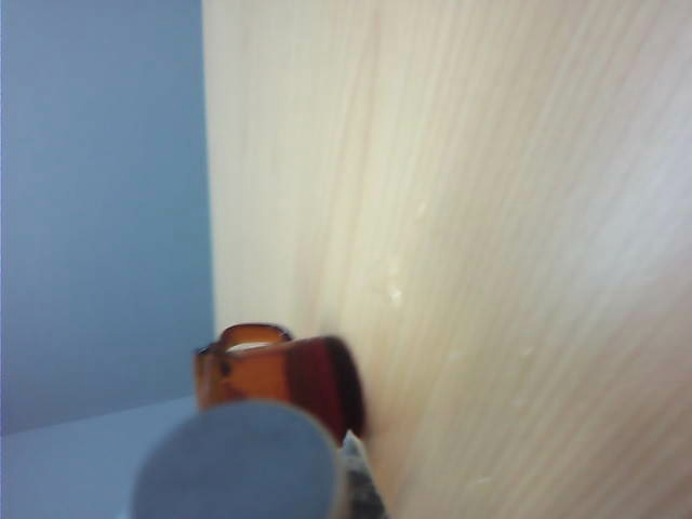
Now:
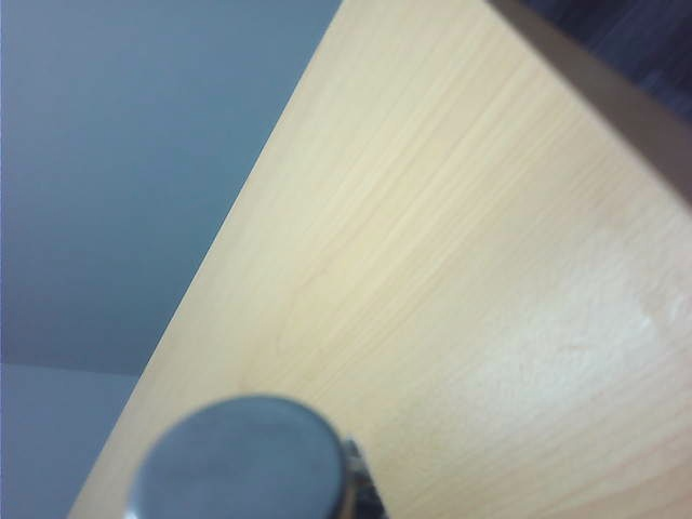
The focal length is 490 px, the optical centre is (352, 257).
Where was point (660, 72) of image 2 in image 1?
out of view
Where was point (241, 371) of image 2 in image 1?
[246, 24]
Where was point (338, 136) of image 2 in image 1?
out of view
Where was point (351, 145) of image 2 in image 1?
out of view
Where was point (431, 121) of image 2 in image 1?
out of view
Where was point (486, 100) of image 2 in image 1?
out of view
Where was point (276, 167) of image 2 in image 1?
out of view
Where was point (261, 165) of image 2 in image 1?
out of view
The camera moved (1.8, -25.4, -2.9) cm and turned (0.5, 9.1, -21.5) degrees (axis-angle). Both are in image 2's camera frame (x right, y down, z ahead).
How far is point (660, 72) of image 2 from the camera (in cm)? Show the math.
Same point in image 1: out of view, so can't triangulate
Depth by eye ≈ 87.7 cm
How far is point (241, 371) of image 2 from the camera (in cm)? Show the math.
Same point in image 1: (246, 24)
Lens distortion: small
Corrected for the turn = (246, 24) rotated by (-0.5, -9.1, 21.5) degrees = (261, -16)
Shift in y = -16 - 371 = -387 px
Pixels from centre = -16 - 257 = -273 px
Depth = (focal length × move down - pixels from centre × move ahead) / shift = (490 × (-25.4) - (-273) × (-2.9)) / (-387) = (-12446 - 791.7) / (-387) = -13237.7 / (-387) = 34.2 cm
